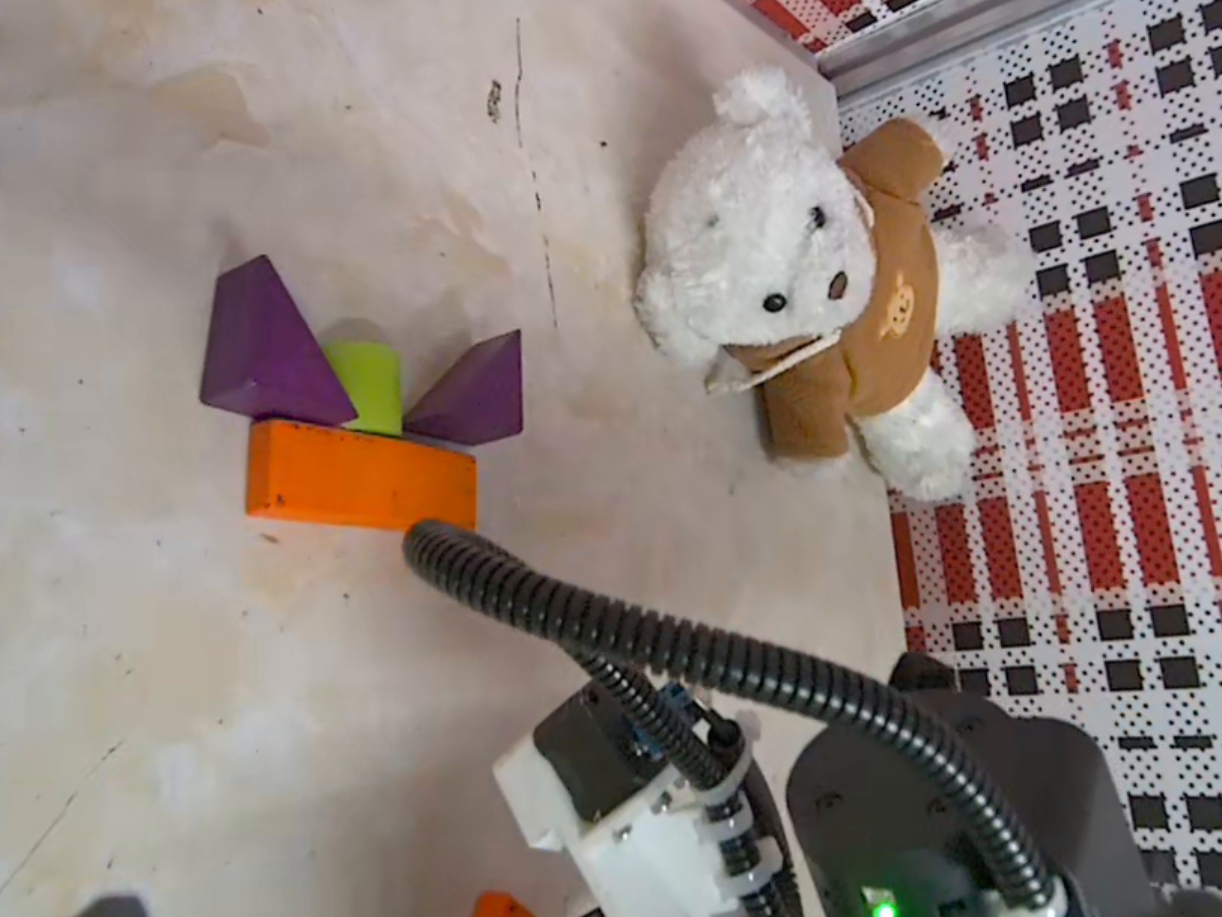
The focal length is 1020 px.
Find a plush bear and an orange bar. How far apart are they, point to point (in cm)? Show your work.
Plush bear: pixel (798, 289), depth ~ 51.6 cm
Orange bar: pixel (325, 478), depth ~ 34.5 cm
Gap in the image plane ~ 20.1 cm
Depth gap = 51.6 - 34.5 = 17.1 cm
Total distance = sqrt(gap in the image plane**2 + depth gap**2) = sqrt(20.1**2 + 17.1**2) = 26.4 cm
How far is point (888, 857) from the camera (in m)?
0.22
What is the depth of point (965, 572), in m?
0.75
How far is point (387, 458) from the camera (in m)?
0.36
